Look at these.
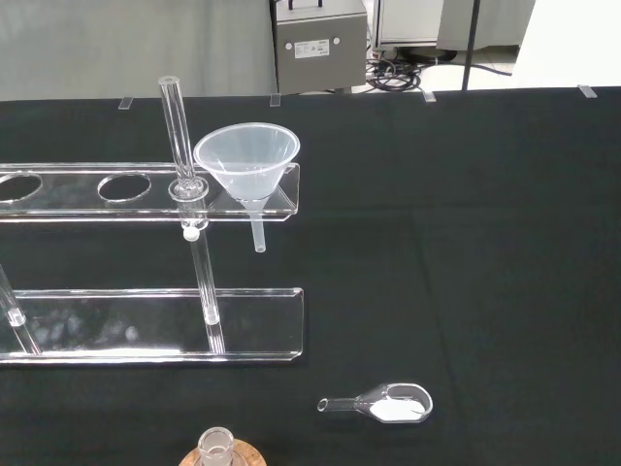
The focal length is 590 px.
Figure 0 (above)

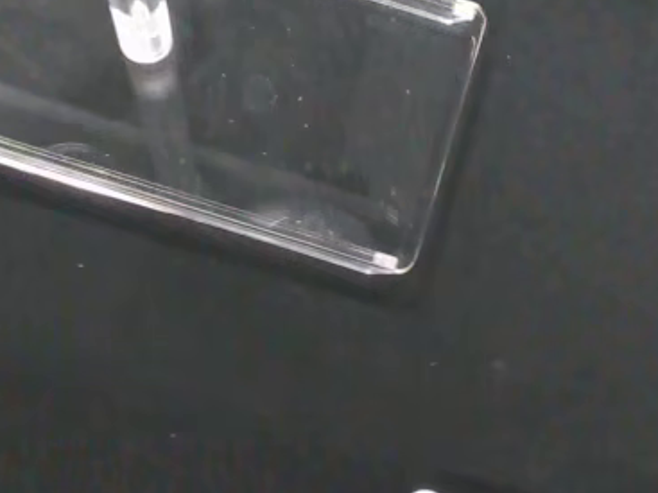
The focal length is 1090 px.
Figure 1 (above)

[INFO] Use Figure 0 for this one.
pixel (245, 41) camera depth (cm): 161.8
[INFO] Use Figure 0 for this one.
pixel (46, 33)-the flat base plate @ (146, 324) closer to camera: flat base plate @ (146, 324)
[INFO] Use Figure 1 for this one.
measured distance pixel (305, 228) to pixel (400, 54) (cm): 6.7
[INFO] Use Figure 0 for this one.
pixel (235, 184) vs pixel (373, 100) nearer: pixel (235, 184)
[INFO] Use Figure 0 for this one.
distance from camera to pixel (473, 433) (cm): 54.7
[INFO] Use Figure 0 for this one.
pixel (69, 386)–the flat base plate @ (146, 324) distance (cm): 9.8
